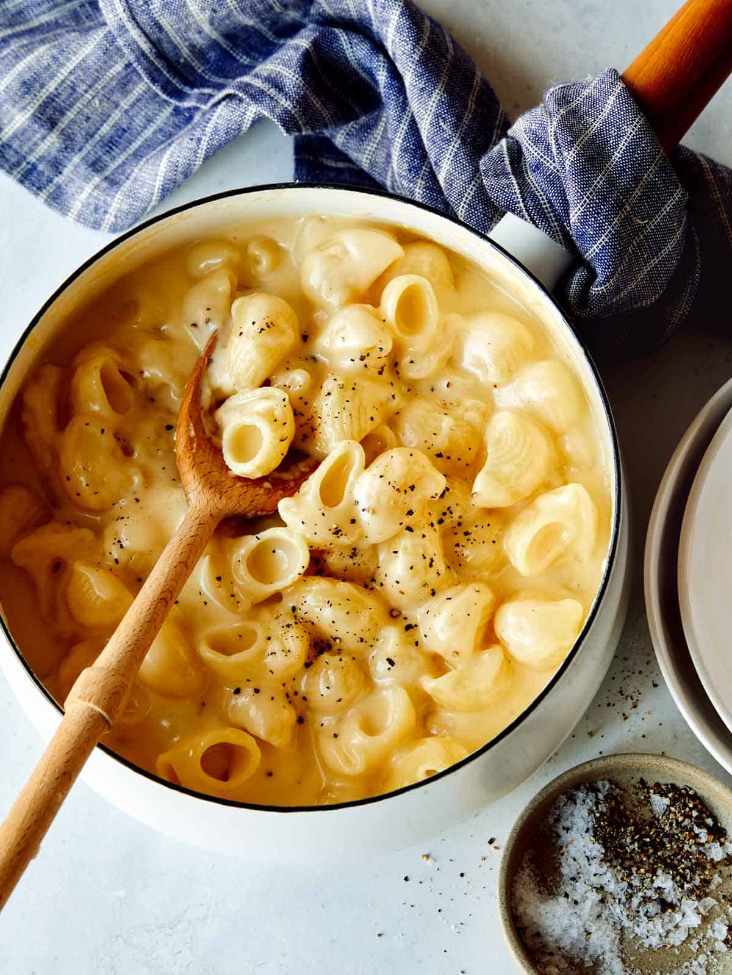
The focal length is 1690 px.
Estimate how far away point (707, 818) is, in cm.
57.1
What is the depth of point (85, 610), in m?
0.540
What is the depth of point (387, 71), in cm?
58.5
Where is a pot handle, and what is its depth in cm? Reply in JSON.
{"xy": [532, 249], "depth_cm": 54.6}
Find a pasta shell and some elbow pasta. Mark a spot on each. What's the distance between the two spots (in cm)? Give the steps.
Pasta shell: pixel (212, 761), depth ≈ 54.5 cm
Elbow pasta: pixel (256, 431), depth ≈ 54.6 cm
Difference across the image ≈ 10.8 cm
Depth difference = 54.6 - 54.5 = 0.1 cm
Straight-line distance = √(difference across the image² + depth difference²) = √(10.8² + 0.1²) = 10.8 cm
